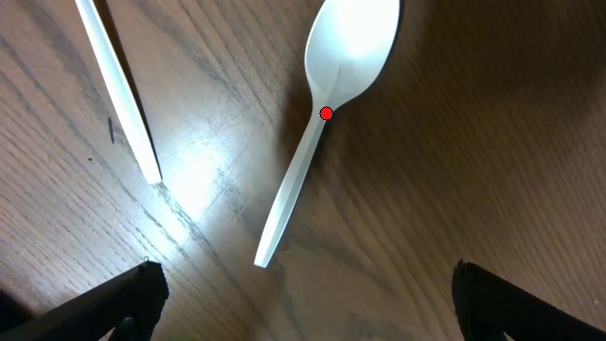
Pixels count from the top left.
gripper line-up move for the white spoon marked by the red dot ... right: 1.1 centimeters; up: 2.9 centimeters
